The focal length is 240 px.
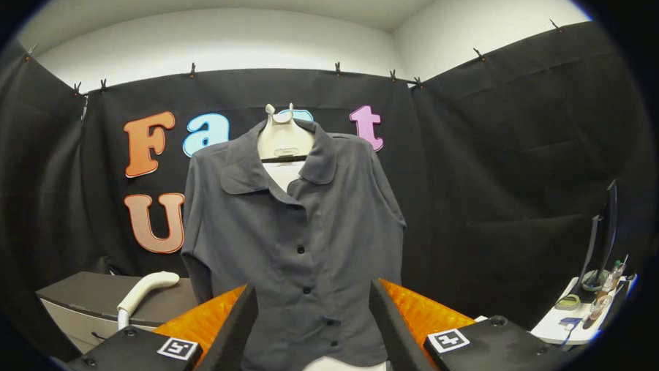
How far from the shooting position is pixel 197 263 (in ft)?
1.156

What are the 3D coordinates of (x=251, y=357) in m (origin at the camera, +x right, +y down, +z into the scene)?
(-0.146, 0.396, 0.339)

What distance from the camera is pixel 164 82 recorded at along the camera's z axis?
3.086 feet

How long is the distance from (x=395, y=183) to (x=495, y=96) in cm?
81.2

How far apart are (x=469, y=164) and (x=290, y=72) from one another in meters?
1.140

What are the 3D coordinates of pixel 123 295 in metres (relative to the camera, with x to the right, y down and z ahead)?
(-0.524, 0.328, 0.377)

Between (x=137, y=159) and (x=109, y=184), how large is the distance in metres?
0.244

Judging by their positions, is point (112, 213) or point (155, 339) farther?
point (112, 213)

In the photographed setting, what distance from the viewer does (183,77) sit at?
97.4 cm

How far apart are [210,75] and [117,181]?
2.627 feet

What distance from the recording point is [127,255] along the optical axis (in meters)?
0.866

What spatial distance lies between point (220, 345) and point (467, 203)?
134.2 centimetres

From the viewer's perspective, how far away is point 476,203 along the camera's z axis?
1.102 meters

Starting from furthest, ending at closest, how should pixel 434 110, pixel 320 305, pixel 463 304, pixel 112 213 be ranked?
pixel 434 110
pixel 463 304
pixel 112 213
pixel 320 305

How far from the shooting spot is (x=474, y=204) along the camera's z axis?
3.655 ft

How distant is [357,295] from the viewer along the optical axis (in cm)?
45.0

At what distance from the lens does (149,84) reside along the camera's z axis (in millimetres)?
910

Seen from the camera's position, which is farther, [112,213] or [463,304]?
[463,304]

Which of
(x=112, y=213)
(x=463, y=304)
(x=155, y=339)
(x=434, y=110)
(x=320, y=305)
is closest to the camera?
(x=155, y=339)

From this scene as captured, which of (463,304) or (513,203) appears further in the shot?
(463,304)

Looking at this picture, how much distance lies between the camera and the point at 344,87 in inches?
50.38

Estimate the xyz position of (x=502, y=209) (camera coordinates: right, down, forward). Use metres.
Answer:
(0.876, 0.132, 0.973)

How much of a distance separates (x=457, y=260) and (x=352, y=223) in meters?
1.043
